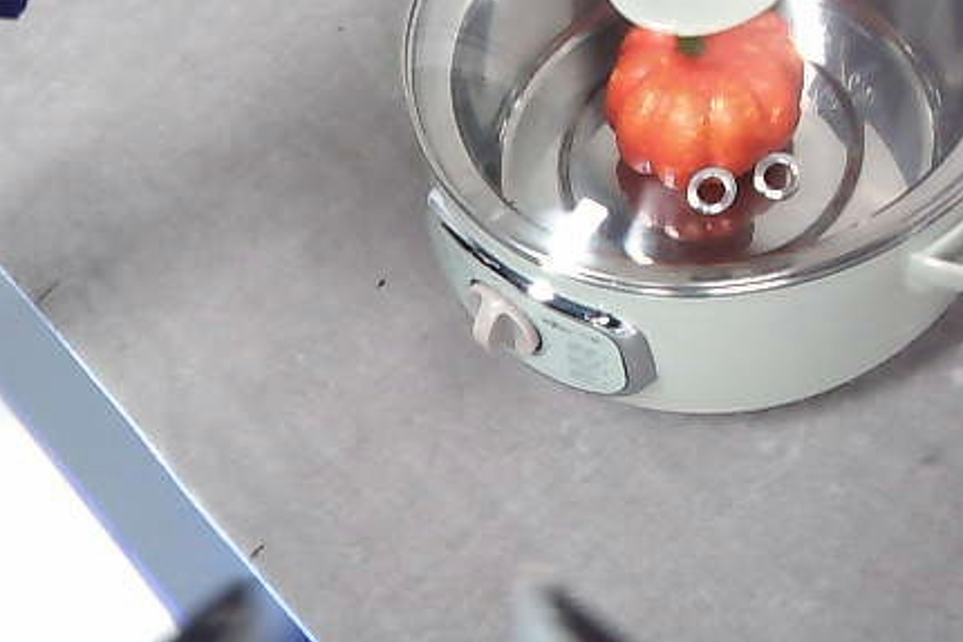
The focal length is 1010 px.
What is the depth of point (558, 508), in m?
0.481
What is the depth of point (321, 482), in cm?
51.9
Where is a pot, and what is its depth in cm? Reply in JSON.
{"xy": [919, 7], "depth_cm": 42.8}
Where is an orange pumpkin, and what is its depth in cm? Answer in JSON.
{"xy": [695, 104], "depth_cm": 41.4}
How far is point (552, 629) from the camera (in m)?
0.113
